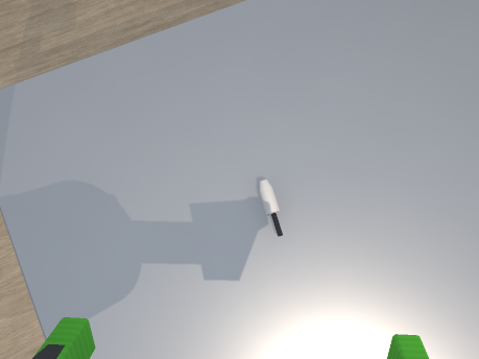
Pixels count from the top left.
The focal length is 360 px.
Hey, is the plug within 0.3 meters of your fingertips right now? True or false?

true

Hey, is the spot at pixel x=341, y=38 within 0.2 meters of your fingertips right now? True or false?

false

